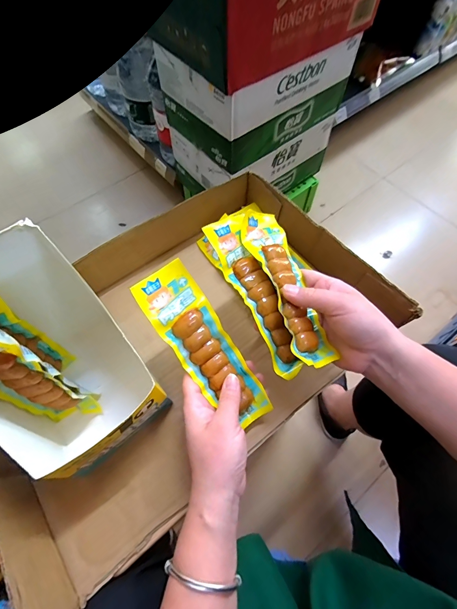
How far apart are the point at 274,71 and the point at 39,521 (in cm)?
74.8

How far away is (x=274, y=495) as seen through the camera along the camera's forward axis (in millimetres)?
689

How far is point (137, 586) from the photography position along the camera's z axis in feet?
0.926

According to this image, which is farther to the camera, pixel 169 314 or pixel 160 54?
pixel 160 54

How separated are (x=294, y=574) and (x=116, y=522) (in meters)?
0.394

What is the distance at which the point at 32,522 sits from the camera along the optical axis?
27.3cm

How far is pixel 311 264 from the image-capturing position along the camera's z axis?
424 mm

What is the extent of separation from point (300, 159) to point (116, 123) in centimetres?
75.5

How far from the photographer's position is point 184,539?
24.1 cm

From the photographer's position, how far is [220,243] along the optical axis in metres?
0.305

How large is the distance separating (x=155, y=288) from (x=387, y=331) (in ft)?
0.692

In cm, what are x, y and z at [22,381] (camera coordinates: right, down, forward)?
(-17.0, 6.4, 25.6)

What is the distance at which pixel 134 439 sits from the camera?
0.325 meters

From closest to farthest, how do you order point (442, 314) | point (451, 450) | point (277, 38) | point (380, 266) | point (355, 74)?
point (451, 450) → point (277, 38) → point (442, 314) → point (380, 266) → point (355, 74)

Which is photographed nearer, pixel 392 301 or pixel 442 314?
pixel 392 301

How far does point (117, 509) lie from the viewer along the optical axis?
11.66 inches

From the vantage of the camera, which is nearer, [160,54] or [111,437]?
[111,437]

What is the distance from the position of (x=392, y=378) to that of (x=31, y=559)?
33.6 cm

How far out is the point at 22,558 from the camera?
24.2 cm

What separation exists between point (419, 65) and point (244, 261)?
5.669 ft

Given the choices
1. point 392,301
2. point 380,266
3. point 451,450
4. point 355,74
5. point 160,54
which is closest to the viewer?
point 451,450

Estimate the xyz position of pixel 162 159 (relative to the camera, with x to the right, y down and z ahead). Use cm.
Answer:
(-21.7, -47.8, 101.6)

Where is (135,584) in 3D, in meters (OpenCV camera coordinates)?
(-0.085, 0.257, 0.283)
